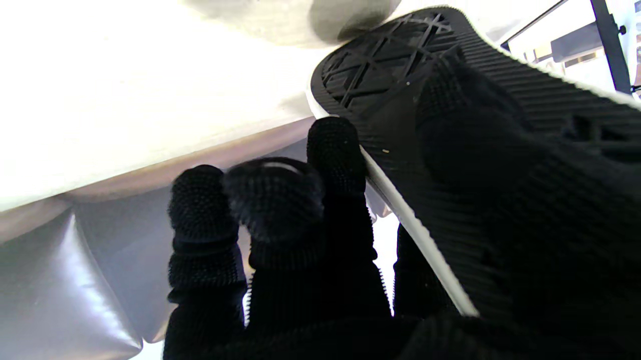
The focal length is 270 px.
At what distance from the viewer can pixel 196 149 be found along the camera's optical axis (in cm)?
38.0

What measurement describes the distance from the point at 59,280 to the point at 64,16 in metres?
0.394

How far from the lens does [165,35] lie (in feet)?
0.382

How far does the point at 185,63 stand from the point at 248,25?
42mm

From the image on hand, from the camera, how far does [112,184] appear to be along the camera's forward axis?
357 millimetres

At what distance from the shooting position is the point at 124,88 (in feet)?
0.478

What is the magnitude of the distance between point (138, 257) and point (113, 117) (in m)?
0.276

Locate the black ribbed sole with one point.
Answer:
(401, 75)

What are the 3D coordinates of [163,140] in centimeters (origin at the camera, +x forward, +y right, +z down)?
(27.0, -16.3, -3.7)

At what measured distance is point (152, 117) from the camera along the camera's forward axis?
20.3cm

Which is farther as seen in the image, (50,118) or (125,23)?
(50,118)

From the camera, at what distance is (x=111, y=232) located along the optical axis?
0.361 meters

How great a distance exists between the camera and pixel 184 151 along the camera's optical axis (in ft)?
1.193

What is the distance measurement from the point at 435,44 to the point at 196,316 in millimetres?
149

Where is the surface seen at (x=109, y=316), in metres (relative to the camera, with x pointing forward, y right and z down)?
(0.355, -0.287, 0.183)

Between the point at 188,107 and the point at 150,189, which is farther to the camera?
the point at 150,189

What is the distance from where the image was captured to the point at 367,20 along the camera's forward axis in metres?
0.178

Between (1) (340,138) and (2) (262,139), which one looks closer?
(1) (340,138)
